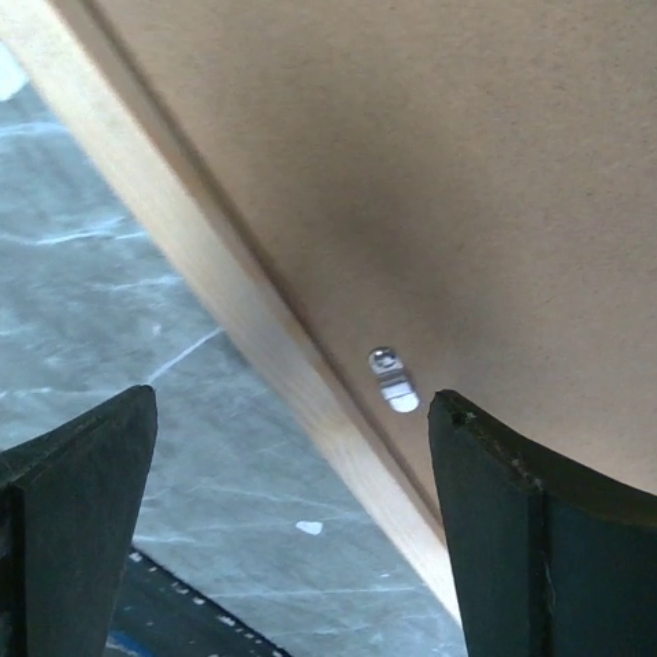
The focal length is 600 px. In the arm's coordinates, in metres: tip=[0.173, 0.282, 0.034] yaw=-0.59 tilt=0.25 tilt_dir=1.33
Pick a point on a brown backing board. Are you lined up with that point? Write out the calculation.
Brown backing board: pixel (552, 190)
Spot straight below the gripper: (295, 378)
Offset right in the image ≈ 0.056 m
Offset up in the image ≈ 0.049 m
Image right, in the arm's axes = (cos(yaw), sin(yaw)) = (cos(-0.59), sin(-0.59)) = (0.831, -0.556)
Image up, in the arm's axes = (-sin(yaw), cos(yaw)) = (0.556, 0.831)
Move = offset right × image right + offset up × image up = 0.056 × (0.831, -0.556) + 0.049 × (0.556, 0.831) = (0.074, 0.010) m
Goal = tip + move = (0.173, 0.282) + (0.074, 0.010) = (0.247, 0.292) m
Distance to move = √(0.074² + 0.010²) = 0.075 m
Lined up (within 0.02 m)? 0.075 ≥ 0.02, so no
